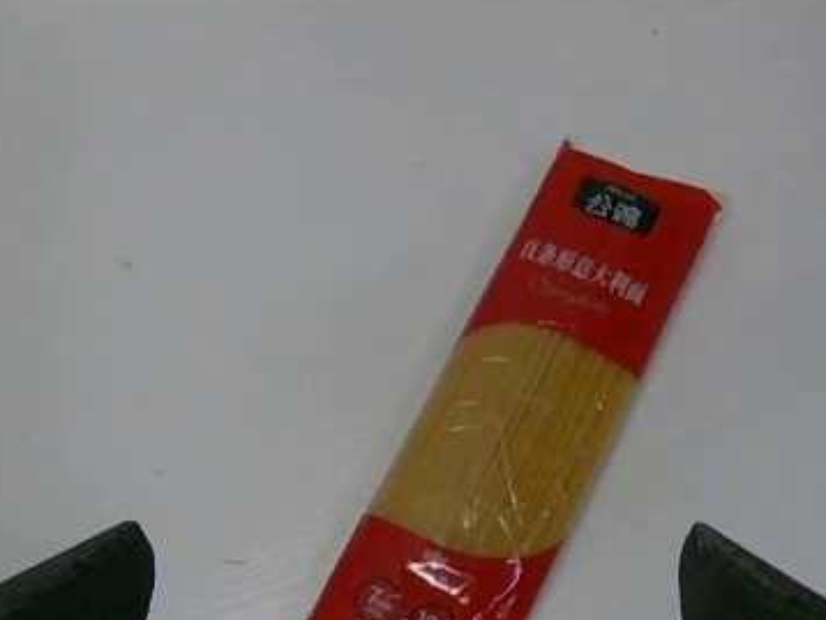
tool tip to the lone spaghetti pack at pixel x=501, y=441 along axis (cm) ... 16.4
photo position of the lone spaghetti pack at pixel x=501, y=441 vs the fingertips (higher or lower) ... higher
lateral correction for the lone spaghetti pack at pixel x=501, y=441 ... right
